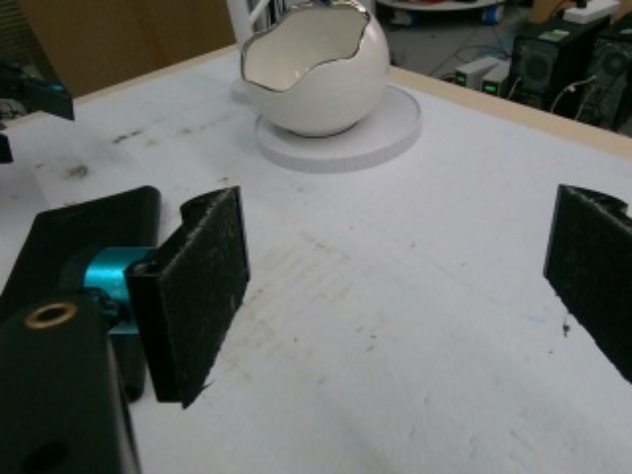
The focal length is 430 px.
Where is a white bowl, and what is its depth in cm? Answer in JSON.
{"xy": [303, 87], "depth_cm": 33.8}
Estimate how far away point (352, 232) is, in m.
0.315
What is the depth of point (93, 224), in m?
0.323
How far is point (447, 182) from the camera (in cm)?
35.1
